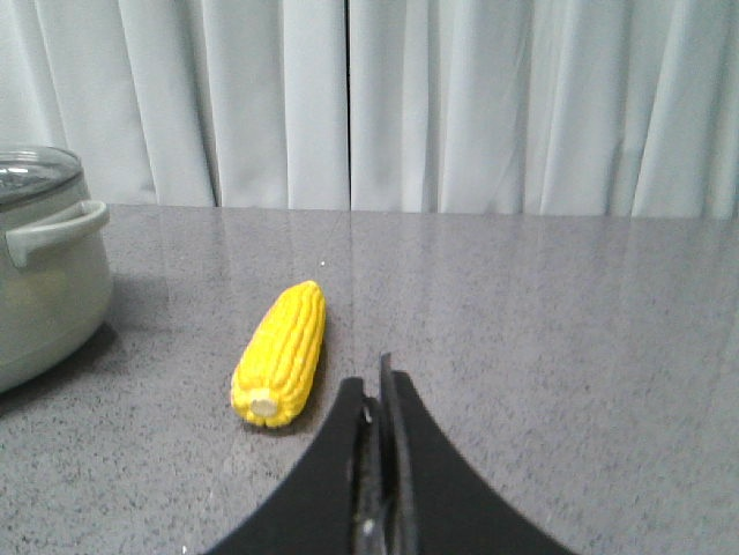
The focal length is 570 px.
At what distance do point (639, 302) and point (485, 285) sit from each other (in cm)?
14.4

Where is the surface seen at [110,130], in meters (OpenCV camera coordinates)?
(-0.359, -0.188, 0.807)

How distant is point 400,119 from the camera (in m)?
0.772

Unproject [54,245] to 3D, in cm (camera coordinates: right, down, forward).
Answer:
(-21.3, -1.3, 39.2)

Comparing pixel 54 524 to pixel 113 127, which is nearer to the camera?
pixel 54 524

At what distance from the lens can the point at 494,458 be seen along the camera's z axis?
0.349m

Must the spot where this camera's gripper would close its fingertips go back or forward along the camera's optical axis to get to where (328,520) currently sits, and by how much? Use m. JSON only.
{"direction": "back", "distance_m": 0.050}

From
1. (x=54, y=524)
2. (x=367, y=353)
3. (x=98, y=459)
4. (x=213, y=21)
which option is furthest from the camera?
(x=213, y=21)

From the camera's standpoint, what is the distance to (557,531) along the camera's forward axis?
0.984 feet

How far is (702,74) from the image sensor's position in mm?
705

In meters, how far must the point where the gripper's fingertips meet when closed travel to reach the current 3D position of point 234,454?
0.267

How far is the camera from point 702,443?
0.362 m

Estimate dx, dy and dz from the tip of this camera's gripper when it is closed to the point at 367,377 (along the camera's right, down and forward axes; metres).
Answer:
(-0.001, 0.054, 0.315)

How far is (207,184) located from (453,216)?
35.8 cm

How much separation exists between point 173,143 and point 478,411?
0.601 m

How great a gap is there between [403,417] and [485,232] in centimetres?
65.7

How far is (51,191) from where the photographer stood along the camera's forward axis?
399mm

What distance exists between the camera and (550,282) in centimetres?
58.8

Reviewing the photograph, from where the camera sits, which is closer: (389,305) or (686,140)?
(389,305)

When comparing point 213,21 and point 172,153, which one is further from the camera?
point 172,153

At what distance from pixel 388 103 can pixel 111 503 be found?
23.14 inches

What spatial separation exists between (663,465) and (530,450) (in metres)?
0.077

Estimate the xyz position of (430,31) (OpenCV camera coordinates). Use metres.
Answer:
(0.081, -0.292, 0.721)

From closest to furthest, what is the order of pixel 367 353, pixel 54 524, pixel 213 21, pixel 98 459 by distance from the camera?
pixel 54 524 → pixel 98 459 → pixel 367 353 → pixel 213 21

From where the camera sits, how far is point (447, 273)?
0.612 meters

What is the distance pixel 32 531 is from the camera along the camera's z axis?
0.302 m

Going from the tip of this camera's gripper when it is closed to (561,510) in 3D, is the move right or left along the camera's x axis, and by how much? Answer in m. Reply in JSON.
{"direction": "right", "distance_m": 0.104}
